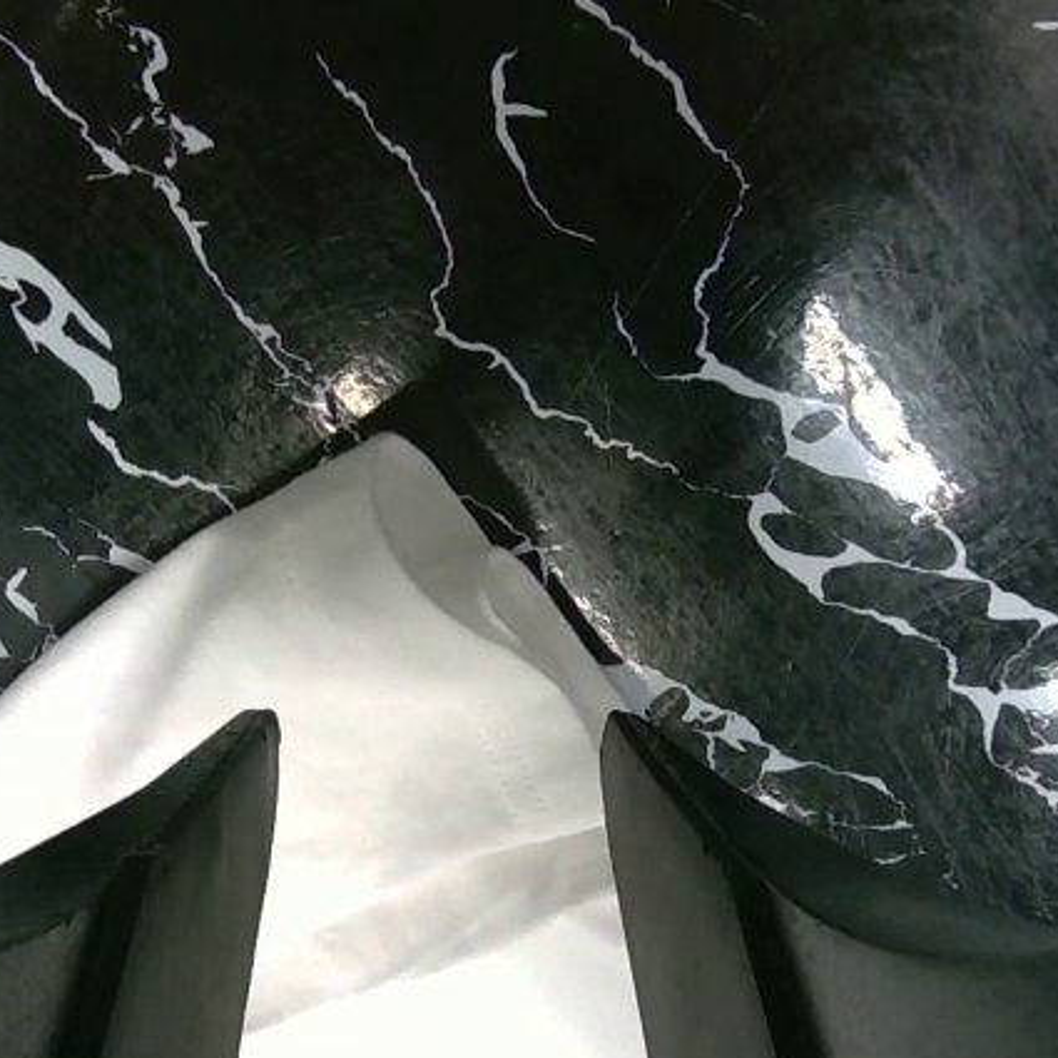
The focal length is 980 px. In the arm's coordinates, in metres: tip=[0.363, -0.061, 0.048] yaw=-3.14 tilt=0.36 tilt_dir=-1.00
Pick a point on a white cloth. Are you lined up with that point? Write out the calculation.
White cloth: pixel (446, 1034)
Where the gripper would land: (464, 649)
Gap right in the picture: about -0.008 m
Gap up in the picture: about -0.139 m
Picture right, in the arm's axes = (cos(yaw), sin(yaw)) = (cos(-3.14), sin(-3.14)) = (-1.000, -0.002)
Picture up, in the arm's axes = (-sin(yaw), cos(yaw)) = (0.002, -1.000)
Move = gap right * picture right + gap up * picture up = -0.008 * (-1.000, -0.002) + (-0.139) * (0.002, -1.000) = (0.008, 0.139) m
New position = tip + move = (0.363, -0.061) + (0.008, 0.139) = (0.371, 0.078) m
Length of the move = sqrt(0.008^2 + 0.139^2) = 0.139 m
Lined up (within 0.02 m)? 0.139 >= 0.02, so no
